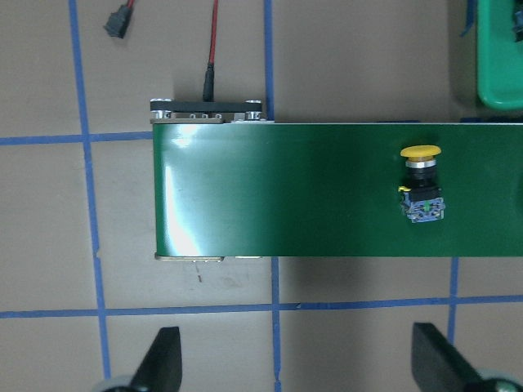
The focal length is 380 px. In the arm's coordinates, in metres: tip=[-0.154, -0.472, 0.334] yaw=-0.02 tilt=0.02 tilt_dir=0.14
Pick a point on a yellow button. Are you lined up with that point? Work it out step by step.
Yellow button: at (417, 151)
Where the gripper would land: (271, 222)
Gap right in the picture ≈ 0.156 m
Gap up in the picture ≈ 0.076 m
Picture right, in the arm's axes = (cos(yaw), sin(yaw)) = (cos(-0.02), sin(-0.02)) = (1.000, -0.020)
Picture up, in the arm's axes = (-sin(yaw), cos(yaw)) = (0.020, 1.000)
Move = gap right × picture right + gap up × picture up = 0.156 × (1.000, -0.020) + 0.076 × (0.020, 1.000) = (0.158, 0.073) m
Goal = tip + move = (-0.154, -0.472) + (0.158, 0.073) = (0.004, -0.399) m
Distance to move = √(0.158² + 0.073²) = 0.174 m
Lined up (within 0.02 m)? 0.174 ≥ 0.02, so no
